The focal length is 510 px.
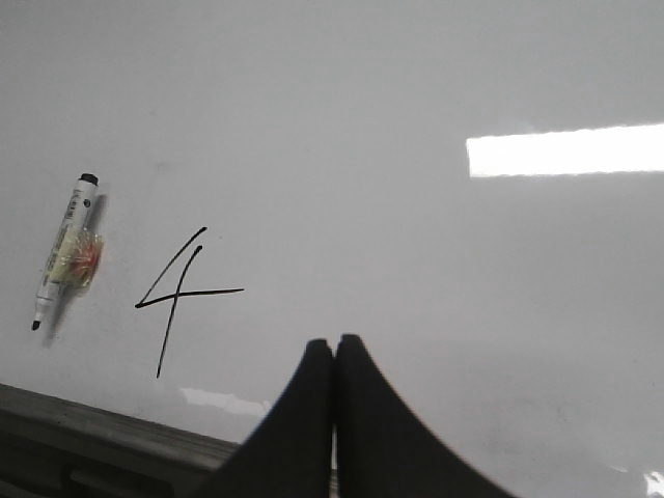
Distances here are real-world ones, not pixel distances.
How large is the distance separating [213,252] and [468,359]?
0.659 ft

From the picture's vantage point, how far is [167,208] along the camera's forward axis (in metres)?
0.418

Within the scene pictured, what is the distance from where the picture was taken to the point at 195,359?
1.163 ft

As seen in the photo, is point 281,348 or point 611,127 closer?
point 611,127

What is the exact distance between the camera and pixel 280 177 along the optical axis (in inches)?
14.95

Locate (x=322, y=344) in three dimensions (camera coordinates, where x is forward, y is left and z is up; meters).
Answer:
(0.110, 0.003, -0.023)

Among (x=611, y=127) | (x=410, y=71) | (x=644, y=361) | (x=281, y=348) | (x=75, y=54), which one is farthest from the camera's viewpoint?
(x=75, y=54)

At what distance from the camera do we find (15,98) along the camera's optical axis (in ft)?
1.865

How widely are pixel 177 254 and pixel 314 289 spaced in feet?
0.411

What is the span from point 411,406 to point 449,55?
23.3 cm

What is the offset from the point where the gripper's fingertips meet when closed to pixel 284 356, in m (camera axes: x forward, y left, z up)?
(0.211, 0.034, -0.045)

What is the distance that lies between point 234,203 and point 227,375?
128mm

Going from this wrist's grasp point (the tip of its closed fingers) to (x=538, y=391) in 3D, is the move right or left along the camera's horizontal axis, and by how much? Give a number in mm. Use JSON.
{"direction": "right", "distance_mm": 104}

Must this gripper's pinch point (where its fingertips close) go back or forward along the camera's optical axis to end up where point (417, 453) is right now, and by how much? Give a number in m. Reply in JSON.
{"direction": "back", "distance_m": 0.047}

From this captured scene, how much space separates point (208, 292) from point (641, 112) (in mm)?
298

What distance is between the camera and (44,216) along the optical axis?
48.5cm

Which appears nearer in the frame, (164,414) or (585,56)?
(585,56)

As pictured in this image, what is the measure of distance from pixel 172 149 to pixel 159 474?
0.255 metres

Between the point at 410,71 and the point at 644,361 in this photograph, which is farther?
the point at 410,71

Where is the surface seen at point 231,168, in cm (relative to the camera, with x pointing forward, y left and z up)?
(40.3, 8.3, 5.5)

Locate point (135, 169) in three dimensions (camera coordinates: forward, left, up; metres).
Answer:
(0.451, 0.178, 0.061)

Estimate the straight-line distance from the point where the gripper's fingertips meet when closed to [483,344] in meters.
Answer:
0.186

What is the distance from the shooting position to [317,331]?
32.5cm

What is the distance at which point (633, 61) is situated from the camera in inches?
11.72

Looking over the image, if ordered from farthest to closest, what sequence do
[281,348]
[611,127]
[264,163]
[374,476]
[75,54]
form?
[75,54] > [264,163] > [281,348] > [611,127] > [374,476]

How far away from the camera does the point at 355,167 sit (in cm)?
35.6

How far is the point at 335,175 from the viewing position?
36.0 cm
